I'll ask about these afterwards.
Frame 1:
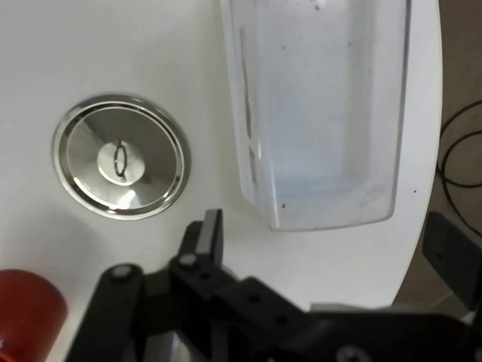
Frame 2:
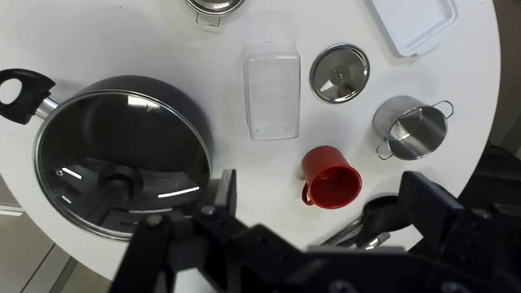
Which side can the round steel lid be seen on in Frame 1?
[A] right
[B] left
B
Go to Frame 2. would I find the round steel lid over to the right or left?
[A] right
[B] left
A
